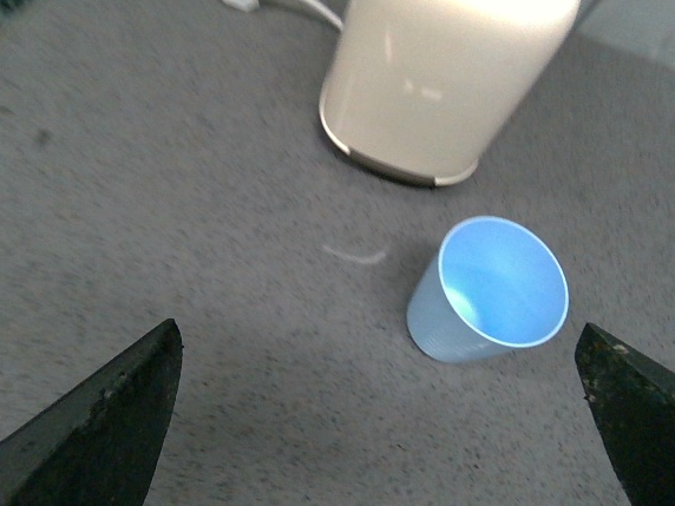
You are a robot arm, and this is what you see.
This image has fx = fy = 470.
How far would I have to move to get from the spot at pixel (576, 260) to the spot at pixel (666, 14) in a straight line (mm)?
around 316 millimeters
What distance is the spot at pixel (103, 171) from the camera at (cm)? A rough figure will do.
around 33 centimeters
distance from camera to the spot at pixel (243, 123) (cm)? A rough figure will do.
around 38 centimeters
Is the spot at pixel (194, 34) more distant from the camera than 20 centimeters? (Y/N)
Y
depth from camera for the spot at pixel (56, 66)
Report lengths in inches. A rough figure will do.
around 14 inches
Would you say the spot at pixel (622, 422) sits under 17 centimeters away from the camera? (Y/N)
Y
